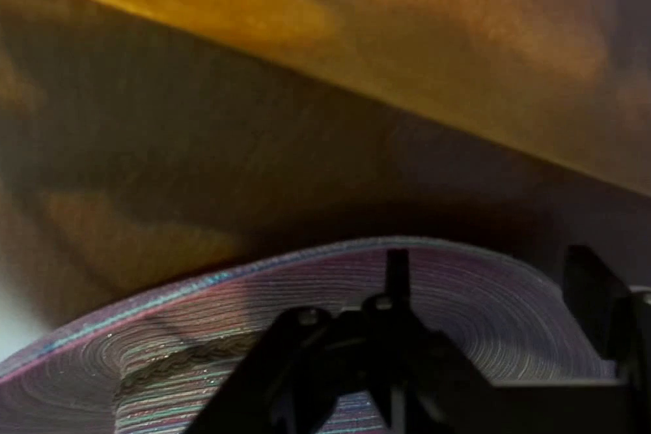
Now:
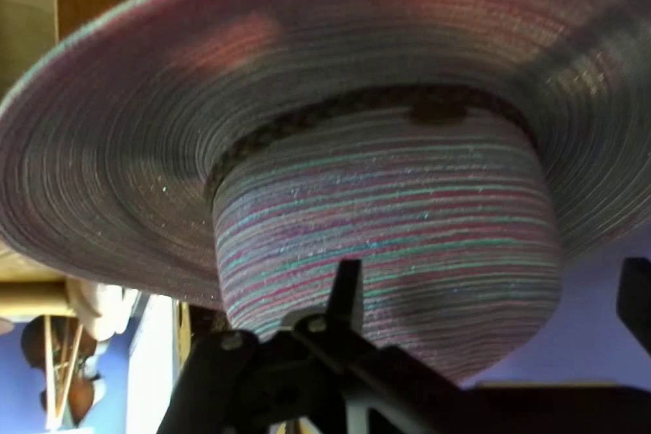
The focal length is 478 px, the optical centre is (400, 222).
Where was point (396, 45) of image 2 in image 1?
moved
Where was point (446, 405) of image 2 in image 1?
on the gripper
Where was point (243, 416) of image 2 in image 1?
on the gripper
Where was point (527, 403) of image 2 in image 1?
on the gripper
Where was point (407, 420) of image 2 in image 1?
on the gripper
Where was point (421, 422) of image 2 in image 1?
on the gripper
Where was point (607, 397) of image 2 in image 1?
on the gripper
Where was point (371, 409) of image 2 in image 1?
on the gripper
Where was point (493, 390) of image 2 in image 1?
on the gripper
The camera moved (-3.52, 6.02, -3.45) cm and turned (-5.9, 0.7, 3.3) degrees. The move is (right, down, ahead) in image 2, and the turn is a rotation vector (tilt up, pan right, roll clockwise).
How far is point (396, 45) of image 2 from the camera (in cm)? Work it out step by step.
In image 1: it moved, so can't triangulate
Depth by eye ≈ 15.2 cm
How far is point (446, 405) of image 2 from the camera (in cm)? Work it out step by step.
In image 1: it moves with the camera, so can't triangulate
Depth by eye ≈ 8.1 cm
